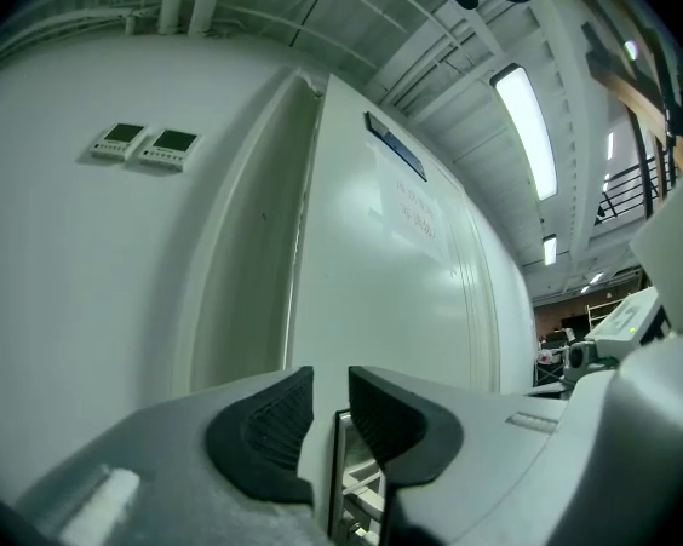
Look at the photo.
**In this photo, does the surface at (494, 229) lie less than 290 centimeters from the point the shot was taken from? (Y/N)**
Y.

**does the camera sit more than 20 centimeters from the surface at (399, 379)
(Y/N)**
N.

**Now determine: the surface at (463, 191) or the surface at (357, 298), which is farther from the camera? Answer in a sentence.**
My answer is the surface at (463, 191).

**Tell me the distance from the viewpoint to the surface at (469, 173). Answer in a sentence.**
I'd estimate 136.5 centimeters.

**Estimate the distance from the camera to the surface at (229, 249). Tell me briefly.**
About 20.0 centimeters.

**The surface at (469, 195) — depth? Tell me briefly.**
118.3 centimeters or so.

